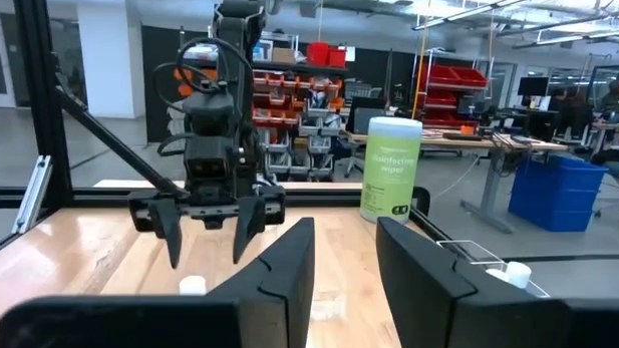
What is the depth value of the surface at x=278, y=120? Answer in a sentence. The camera is 7.6 feet from the surface at x=278, y=120.
What is the depth value of the surface at x=161, y=33? Answer in a sentence. The camera is 13.0 feet from the surface at x=161, y=33.
What is the depth value of the surface at x=512, y=159? Answer in a sentence. The camera is 9.5 feet from the surface at x=512, y=159.
What is the depth value of the surface at x=597, y=213? Answer in a sentence. The camera is 10.6 feet from the surface at x=597, y=213.
What is the depth value of the surface at x=614, y=242? Answer in a sentence. The camera is 8.8 feet from the surface at x=614, y=242.
